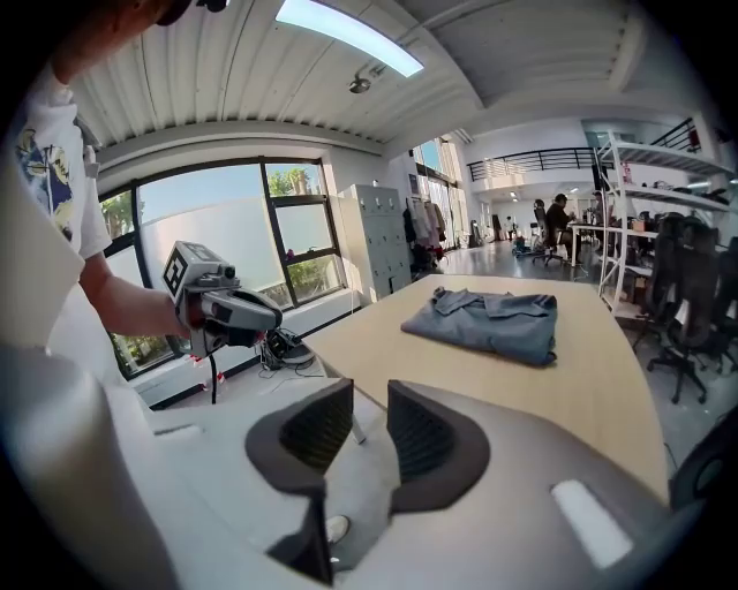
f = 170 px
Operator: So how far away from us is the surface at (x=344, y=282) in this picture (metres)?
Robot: 2.92 m.
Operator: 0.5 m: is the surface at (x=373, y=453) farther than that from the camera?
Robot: Yes.
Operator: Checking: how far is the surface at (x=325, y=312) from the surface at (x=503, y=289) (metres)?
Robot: 2.16 m.
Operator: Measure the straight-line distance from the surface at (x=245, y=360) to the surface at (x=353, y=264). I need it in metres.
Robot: 1.95 m.
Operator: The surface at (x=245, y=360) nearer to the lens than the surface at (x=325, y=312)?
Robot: Yes.
